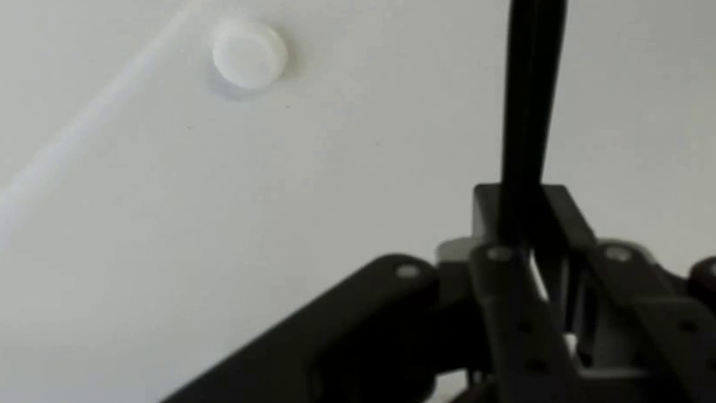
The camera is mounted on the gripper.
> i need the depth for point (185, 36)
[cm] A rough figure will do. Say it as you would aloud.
twenty-six centimetres
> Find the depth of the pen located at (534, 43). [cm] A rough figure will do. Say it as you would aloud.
fourteen centimetres
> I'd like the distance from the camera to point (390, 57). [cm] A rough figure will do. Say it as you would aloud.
twenty-five centimetres
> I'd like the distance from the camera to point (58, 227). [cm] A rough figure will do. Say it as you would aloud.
thirty-five centimetres
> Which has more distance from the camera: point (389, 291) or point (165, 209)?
point (165, 209)
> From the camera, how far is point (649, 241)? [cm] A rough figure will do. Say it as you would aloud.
twenty-nine centimetres
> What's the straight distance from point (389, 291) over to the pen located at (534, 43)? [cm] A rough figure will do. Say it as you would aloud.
six centimetres
